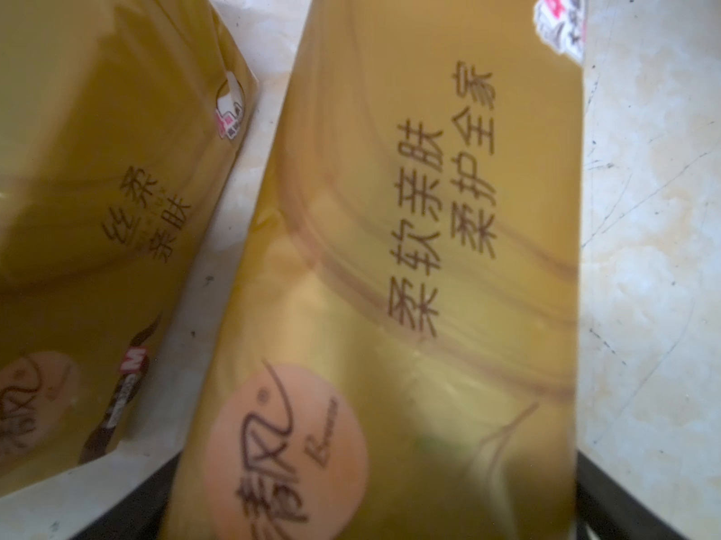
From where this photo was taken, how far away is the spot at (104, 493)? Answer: 0.122 m
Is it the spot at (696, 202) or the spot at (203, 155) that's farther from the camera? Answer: the spot at (696, 202)
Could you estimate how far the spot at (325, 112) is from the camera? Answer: 0.071 m
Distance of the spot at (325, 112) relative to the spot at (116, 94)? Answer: 0.061 m
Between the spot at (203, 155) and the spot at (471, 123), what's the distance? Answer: 0.103 m
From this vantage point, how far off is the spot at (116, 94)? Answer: 0.086 m
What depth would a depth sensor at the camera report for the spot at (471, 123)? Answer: 0.069 m
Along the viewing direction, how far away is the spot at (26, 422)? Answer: 0.084 m
